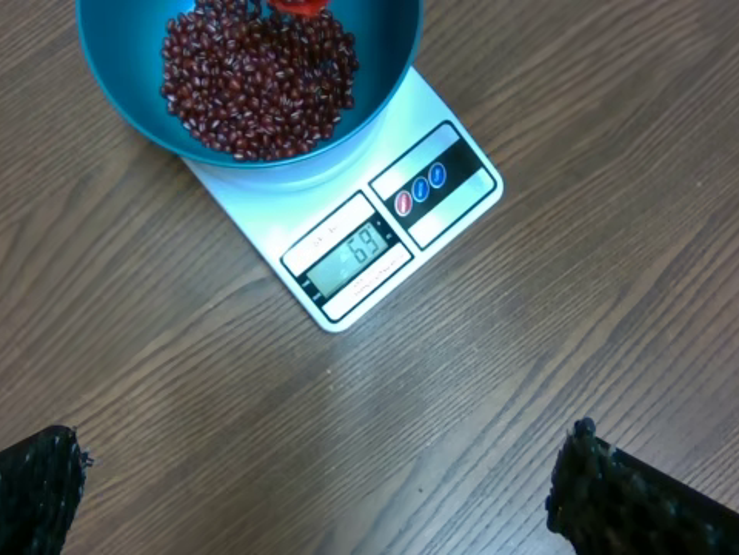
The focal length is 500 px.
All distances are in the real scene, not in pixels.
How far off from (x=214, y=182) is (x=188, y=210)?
0.034m

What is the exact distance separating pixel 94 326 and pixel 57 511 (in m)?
0.259

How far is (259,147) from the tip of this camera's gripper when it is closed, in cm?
22.6

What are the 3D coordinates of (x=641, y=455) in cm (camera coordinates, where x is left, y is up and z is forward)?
(-18.0, -11.8, 34.6)

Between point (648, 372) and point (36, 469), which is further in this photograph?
point (648, 372)

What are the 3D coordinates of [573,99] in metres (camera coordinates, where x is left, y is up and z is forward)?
(-0.142, 0.125, 0.362)

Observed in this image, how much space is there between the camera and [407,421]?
1.082 ft

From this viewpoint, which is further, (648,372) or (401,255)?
(648,372)

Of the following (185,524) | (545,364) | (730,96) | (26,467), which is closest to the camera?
(26,467)

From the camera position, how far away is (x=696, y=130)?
370 mm

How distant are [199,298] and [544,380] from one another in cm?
23.5

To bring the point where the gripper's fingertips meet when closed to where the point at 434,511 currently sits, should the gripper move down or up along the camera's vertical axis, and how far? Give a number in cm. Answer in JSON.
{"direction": "down", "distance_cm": 11.7}

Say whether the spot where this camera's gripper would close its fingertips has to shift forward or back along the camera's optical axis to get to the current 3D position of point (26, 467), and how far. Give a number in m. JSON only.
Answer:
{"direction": "back", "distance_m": 0.020}

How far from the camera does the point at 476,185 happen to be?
1.085 feet

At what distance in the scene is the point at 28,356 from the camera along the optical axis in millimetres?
303

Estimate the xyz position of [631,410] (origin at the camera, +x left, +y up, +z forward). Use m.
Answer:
(-0.174, -0.089, 0.348)

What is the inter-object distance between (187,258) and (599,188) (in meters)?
0.285

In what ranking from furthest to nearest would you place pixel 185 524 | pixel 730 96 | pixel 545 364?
1. pixel 730 96
2. pixel 545 364
3. pixel 185 524

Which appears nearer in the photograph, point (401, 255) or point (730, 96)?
point (401, 255)

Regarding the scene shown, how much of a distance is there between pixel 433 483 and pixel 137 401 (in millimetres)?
199

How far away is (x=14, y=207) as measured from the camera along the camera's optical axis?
31.0 cm

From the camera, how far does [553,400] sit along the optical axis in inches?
13.48

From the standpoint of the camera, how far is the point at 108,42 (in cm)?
24.1

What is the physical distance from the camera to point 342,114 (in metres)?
0.298

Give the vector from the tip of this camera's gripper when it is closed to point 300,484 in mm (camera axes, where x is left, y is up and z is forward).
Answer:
(35, -99, 224)

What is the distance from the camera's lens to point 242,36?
11.37 inches

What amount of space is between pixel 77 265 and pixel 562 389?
331 millimetres
